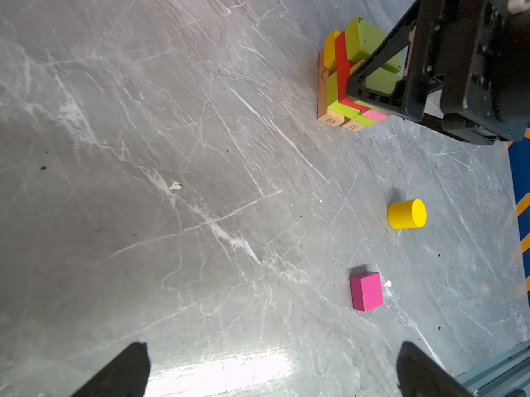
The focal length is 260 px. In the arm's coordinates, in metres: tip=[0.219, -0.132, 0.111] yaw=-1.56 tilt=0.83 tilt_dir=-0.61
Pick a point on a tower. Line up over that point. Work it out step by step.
Tower: at (336, 99)
Where the gripper would land: (191, 312)
Offset right in the image ~ 0.116 m
Offset up in the image ~ 0.172 m
Image right, in the arm's axes = (cos(yaw), sin(yaw)) = (cos(-1.56), sin(-1.56)) = (0.011, -1.000)
Image up, in the arm's axes = (-sin(yaw), cos(yaw)) = (1.000, 0.011)
Move = offset right * image right + offset up * image up = 0.116 * (0.011, -1.000) + 0.172 * (1.000, 0.011) = (0.173, -0.114) m
Target = tip + move = (0.219, -0.132) + (0.173, -0.114) = (0.392, -0.246) m
Distance to move = sqrt(0.173**2 + (-0.114)**2) = 0.207 m
Lined up before moving (within 0.02 m)? 0.207 >= 0.02, so no
